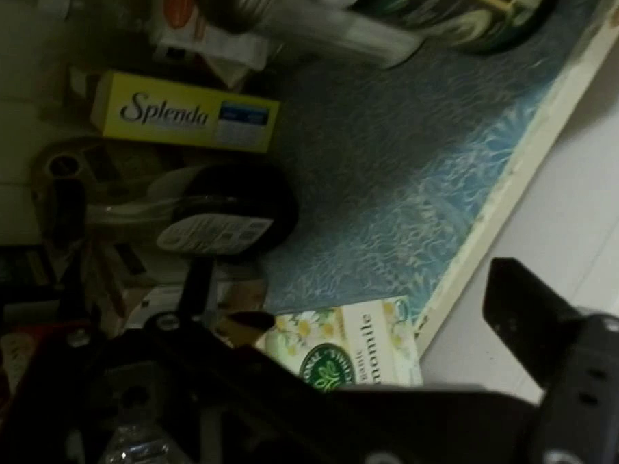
less depth (the dark-based bottle at pixel (235, 211) vs the tea box at pixel (345, 341))	the tea box
width of the yellow Splenda box at pixel (184, 115)	1.8 inches
true distance the dark-based bottle at pixel (235, 211) to the tea box at pixel (345, 341)	5.2 inches
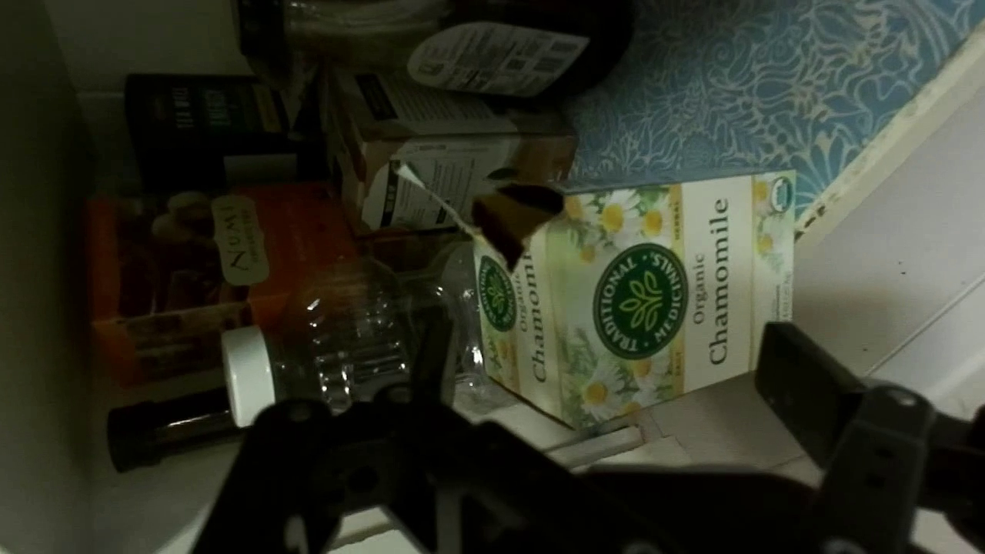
less depth (the chamomile tea box at pixel (669, 285) vs the brown box at pixel (454, 162))	the chamomile tea box
width of the chamomile tea box at pixel (669, 285)	3.1 inches
true distance the chamomile tea box at pixel (669, 285) to the brown box at pixel (454, 162)	6.2 inches
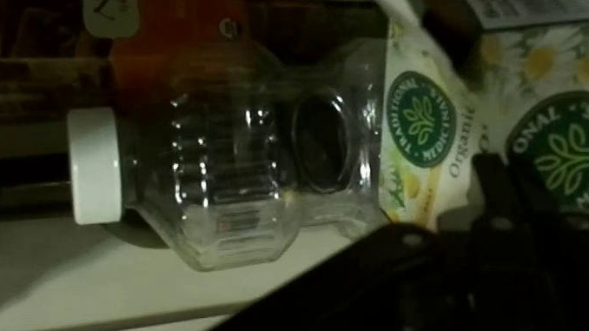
less depth (the white cap at pixel (95, 165) vs the orange Numi box at pixel (82, 0))	the white cap
width of the white cap at pixel (95, 165)	0.6 inches
true distance the white cap at pixel (95, 165) to the orange Numi box at pixel (82, 0)	4.3 inches
